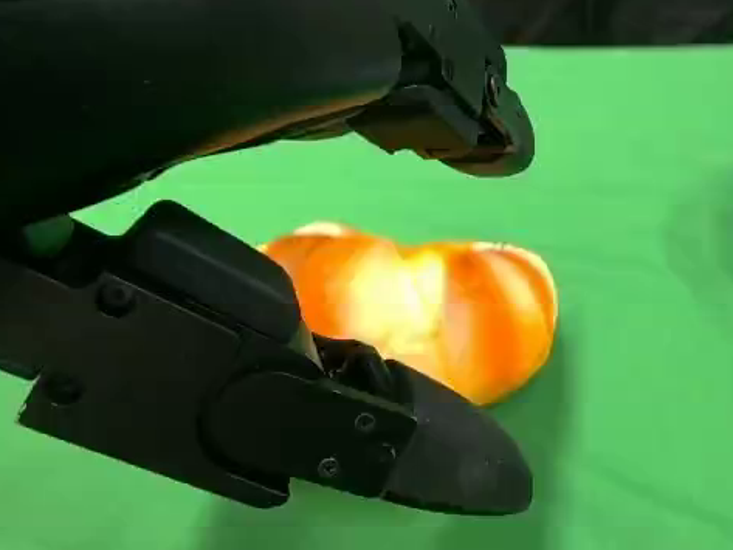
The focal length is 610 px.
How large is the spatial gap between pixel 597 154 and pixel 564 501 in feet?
0.74

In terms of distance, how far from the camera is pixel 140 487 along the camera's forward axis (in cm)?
18.7

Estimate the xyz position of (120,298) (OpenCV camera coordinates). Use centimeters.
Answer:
(-3.2, 0.3, 8.1)

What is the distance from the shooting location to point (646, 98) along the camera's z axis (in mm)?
386

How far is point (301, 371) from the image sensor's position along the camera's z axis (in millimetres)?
91

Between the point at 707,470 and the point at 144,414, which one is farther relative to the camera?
the point at 707,470

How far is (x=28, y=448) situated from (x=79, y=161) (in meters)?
0.18

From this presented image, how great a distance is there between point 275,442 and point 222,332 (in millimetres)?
18

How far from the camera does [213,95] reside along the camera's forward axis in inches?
2.63

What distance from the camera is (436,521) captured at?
15.9 centimetres

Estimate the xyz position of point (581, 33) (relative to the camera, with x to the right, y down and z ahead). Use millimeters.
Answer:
(328, -371, 896)

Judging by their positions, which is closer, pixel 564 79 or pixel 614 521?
pixel 614 521

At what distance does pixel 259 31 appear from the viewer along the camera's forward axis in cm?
6.9

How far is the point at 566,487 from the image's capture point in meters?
0.16

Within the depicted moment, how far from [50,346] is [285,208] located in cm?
25.9

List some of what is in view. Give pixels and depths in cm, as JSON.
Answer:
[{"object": "roll", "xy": [426, 310], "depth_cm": 16.3}]

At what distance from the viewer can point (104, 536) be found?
17.4cm

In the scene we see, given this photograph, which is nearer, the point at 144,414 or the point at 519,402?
the point at 144,414
